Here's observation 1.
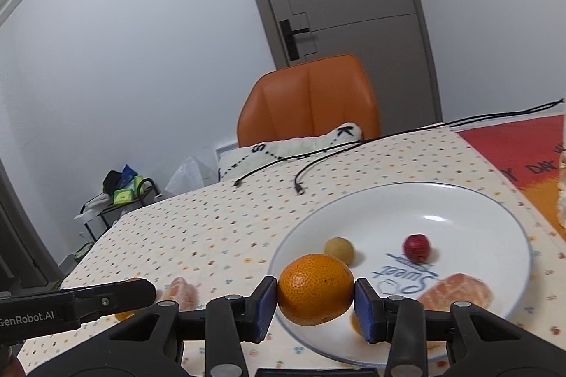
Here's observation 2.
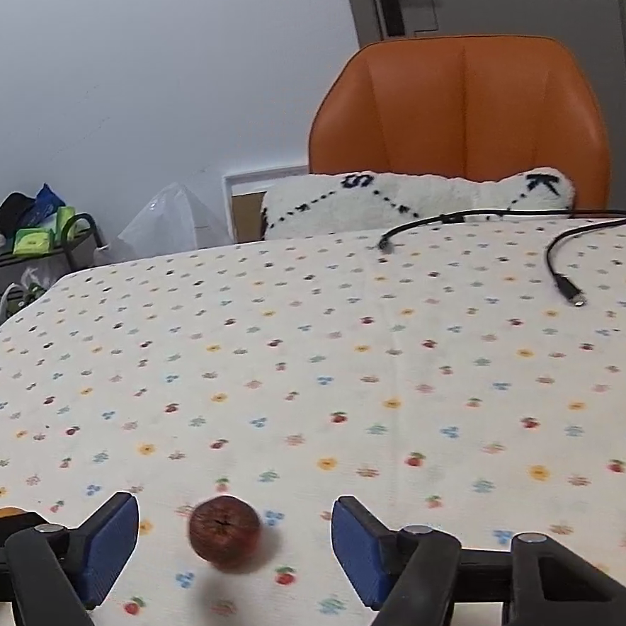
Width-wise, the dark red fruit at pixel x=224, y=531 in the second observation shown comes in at 1.1 inches.
